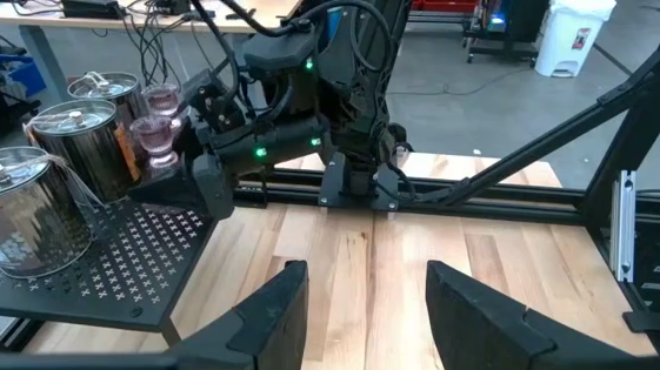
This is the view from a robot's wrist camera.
By how much should the gripper move forward to bring its tips level with the black perforated metal rack @ <115, 289>?
Answer:
Roughly 19.0 centimeters
What lateral offset do the fingertips have to make up to be aligned with the black perforated metal rack @ <115, 289>?
Answer:
20.1 centimeters to the left
The black perforated metal rack @ <115, 289>: does the gripper go up or down in its camera picture to point straight at it?
Answer:
Down
